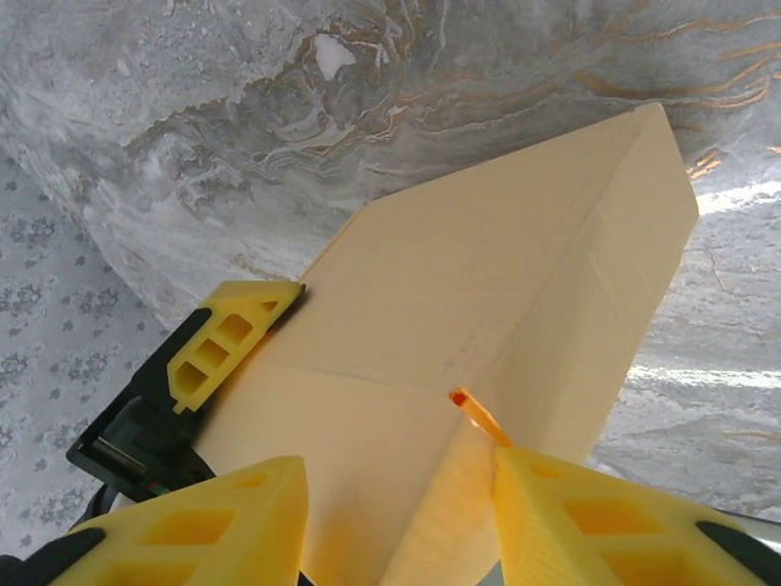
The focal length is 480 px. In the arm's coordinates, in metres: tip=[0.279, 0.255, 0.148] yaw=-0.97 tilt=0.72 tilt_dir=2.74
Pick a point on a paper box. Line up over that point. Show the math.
Paper box: at (510, 277)
Where the gripper would land: (397, 474)
Error right in the image ≈ -0.003 m
Error up in the image ≈ 0.010 m
Image right, in the arm's axes = (cos(yaw), sin(yaw)) = (cos(-0.97), sin(-0.97)) = (0.565, -0.825)
Image up, in the arm's axes = (-sin(yaw), cos(yaw)) = (0.825, 0.565)
Move = error right · image right + error up · image up = -0.003 · (0.565, -0.825) + 0.010 · (0.825, 0.565) = (0.007, 0.008) m
Target = tip + move = (0.279, 0.255) + (0.007, 0.008) = (0.286, 0.263) m
Distance to move = √(0.007² + 0.008²) = 0.011 m
Lined up already (within 0.02 m)? 0.011 < 0.02, so yes
